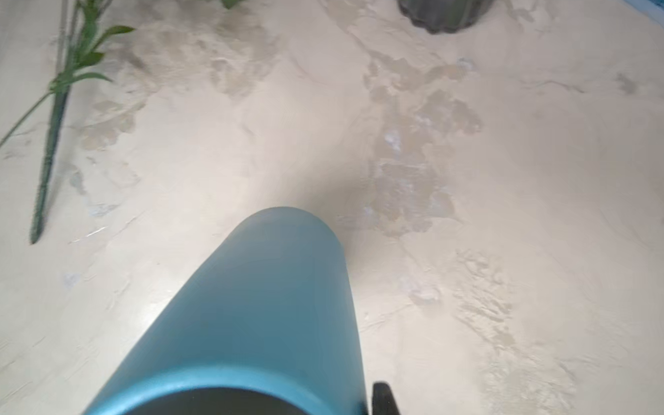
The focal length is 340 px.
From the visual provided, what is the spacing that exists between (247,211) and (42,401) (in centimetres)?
25.8

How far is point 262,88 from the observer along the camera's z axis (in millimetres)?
348

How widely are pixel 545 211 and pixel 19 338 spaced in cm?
52.4

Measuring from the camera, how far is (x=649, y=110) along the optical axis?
31.5 cm

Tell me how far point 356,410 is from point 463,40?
0.352 m

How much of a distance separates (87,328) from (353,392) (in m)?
0.360

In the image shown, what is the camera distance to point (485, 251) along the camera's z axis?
0.316 m

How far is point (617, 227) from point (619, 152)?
69 mm

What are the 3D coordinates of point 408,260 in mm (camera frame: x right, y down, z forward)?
(75, 48, 322)

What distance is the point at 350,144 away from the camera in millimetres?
336

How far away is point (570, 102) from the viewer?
12.69 inches

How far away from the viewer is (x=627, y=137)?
31.5 cm

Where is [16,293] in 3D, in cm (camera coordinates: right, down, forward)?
(-30.7, 8.0, 35.0)

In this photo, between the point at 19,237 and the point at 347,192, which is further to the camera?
the point at 19,237

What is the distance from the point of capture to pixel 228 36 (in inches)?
14.02

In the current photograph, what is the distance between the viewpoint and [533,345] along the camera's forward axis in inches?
12.02

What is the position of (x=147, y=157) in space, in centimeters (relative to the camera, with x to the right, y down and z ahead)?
(-18.2, -4.6, 35.2)

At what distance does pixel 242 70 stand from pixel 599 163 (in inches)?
14.39

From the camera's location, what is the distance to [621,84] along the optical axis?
0.320 metres
